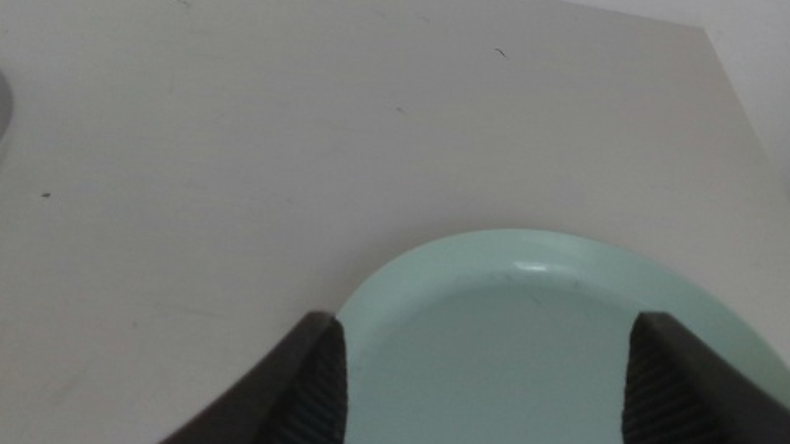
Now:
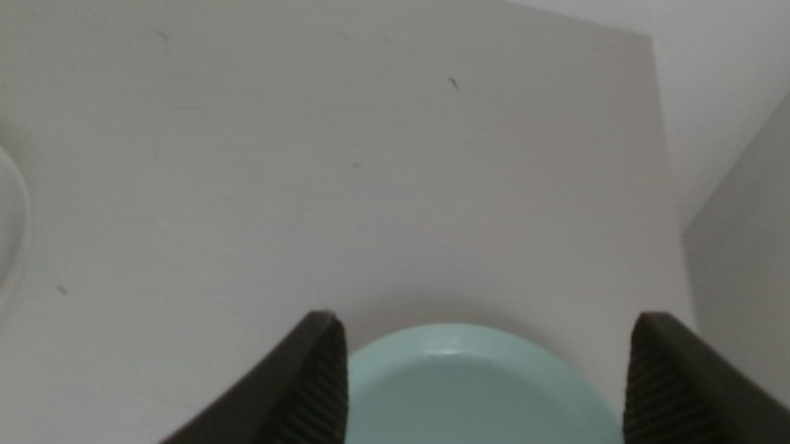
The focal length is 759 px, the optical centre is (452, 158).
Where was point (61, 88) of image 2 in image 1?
[69, 33]
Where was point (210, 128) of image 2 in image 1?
[233, 72]
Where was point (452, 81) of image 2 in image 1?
[498, 52]
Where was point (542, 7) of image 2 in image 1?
[584, 6]
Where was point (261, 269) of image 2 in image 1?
[288, 188]
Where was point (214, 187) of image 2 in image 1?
[235, 117]
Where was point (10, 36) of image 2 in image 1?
out of view
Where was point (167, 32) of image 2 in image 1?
[189, 0]
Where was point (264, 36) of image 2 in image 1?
[293, 8]
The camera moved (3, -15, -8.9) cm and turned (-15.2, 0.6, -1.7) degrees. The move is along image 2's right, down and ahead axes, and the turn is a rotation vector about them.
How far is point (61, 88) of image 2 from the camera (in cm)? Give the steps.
Same point in image 1: (69, 33)
Lens distortion: small
With the camera's turn undone = (69, 33) rotated by (15.2, -0.6, 1.7) degrees = (32, -203)
Shift in y = -203 − 88 = -291 px
Pixels from centre = -203 − 158 = -361 px
Depth = (focal length × move down − pixels from centre × move ahead) / shift = (759 × (-15) − (-361) × (-8.9)) / (-291) = (-11385 − 3212.9) / (-291) = -14597.9 / (-291) = 50.2 cm
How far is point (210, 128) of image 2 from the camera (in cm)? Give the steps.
Same point in image 1: (233, 72)
Lens distortion: small
With the camera's turn undone = (233, 72) rotated by (15.2, -0.6, 1.7) degrees = (215, -151)
Shift in y = -151 − 128 = -279 px
Pixels from centre = -151 − 158 = -309 px
Depth = (focal length × move down − pixels from centre × move ahead) / shift = (759 × (-15) − (-309) × (-8.9)) / (-279) = (-11385 − 2750.1) / (-279) = -14135.1 / (-279) = 50.7 cm
